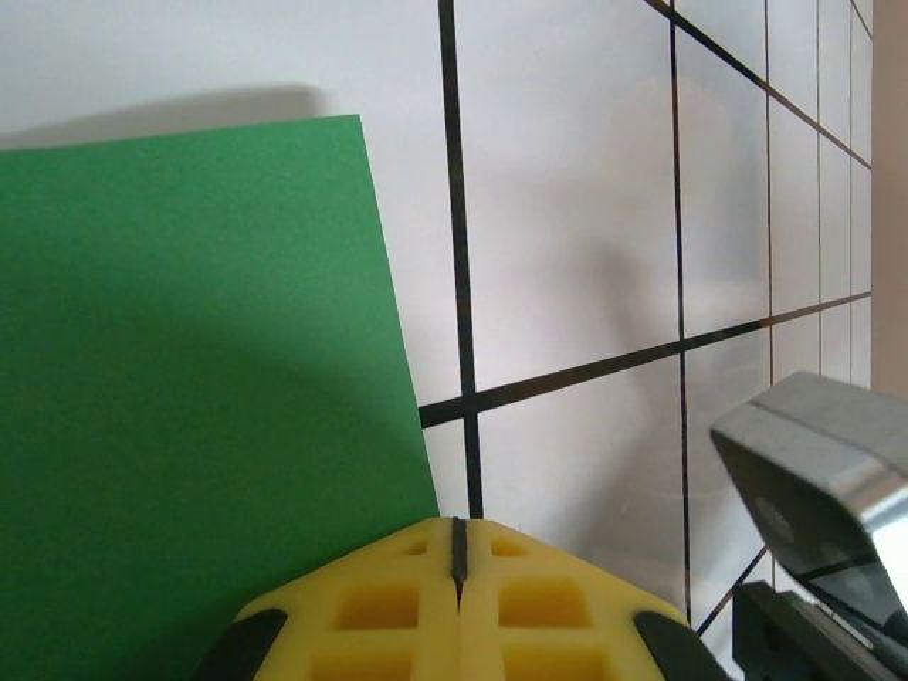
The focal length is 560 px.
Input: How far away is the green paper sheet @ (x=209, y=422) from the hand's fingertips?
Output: approx 4.8 cm
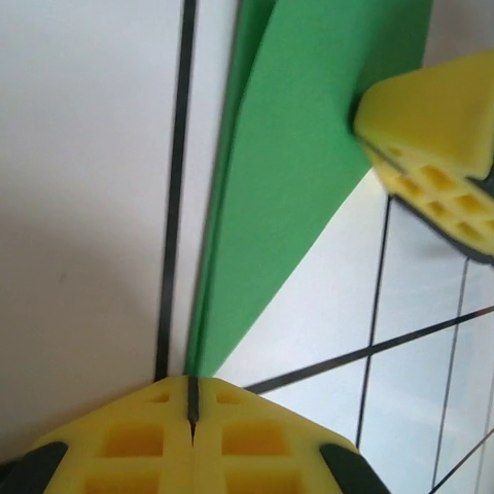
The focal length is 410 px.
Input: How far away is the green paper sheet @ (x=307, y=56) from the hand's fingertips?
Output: approx 9.2 cm
